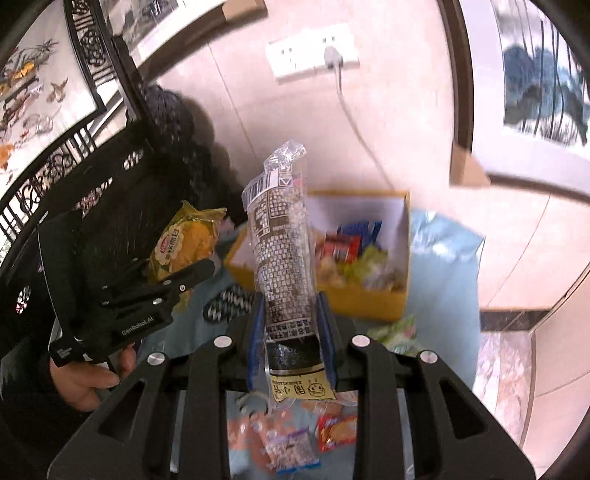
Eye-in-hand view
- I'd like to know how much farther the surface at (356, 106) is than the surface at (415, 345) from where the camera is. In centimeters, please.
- About 5.6cm
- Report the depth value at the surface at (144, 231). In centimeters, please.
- About 48.8cm
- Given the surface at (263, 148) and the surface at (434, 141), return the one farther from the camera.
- The surface at (263, 148)
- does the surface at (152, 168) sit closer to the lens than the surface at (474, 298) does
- No
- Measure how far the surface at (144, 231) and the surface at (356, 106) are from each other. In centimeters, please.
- About 56.8cm
